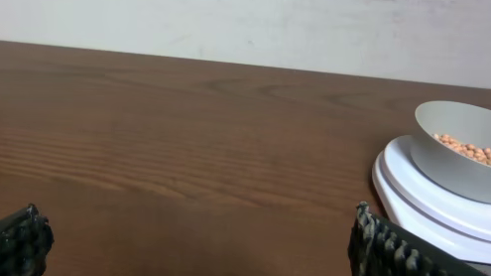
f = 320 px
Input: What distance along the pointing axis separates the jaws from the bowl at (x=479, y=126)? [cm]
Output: 23.2 cm
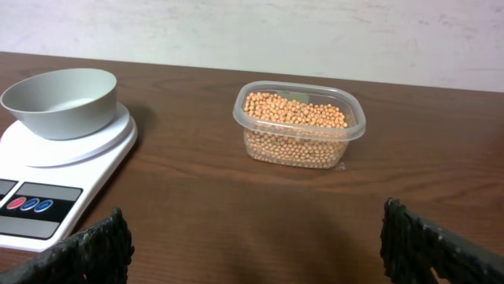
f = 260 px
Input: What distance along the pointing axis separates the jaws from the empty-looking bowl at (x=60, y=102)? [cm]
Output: 26.8 cm
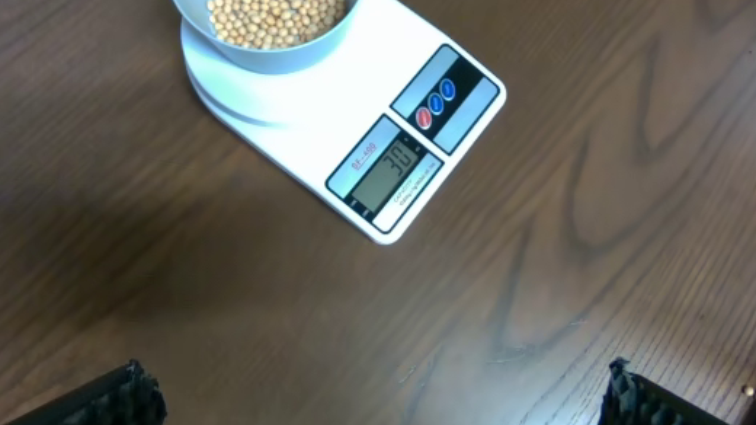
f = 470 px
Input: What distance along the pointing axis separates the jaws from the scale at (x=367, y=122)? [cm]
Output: 25.9 cm
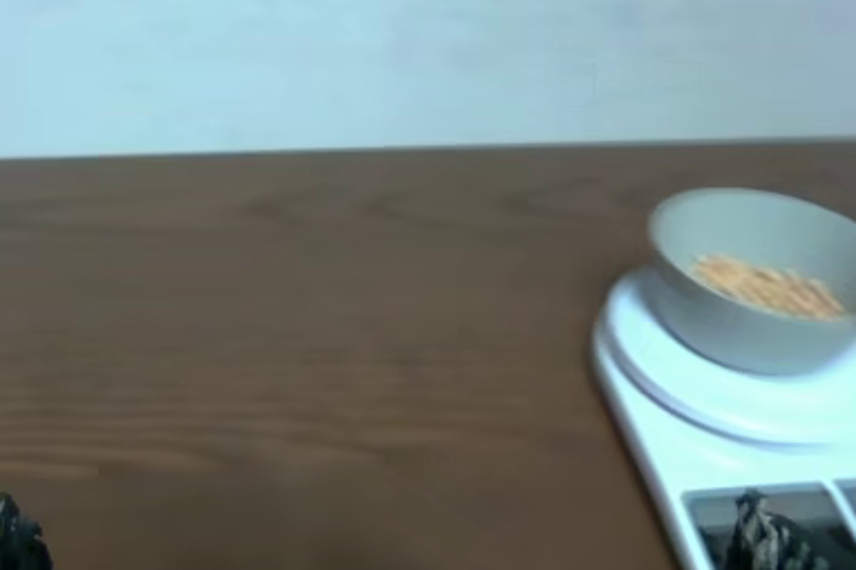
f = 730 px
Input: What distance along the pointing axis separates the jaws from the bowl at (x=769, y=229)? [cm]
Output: 31.1 cm
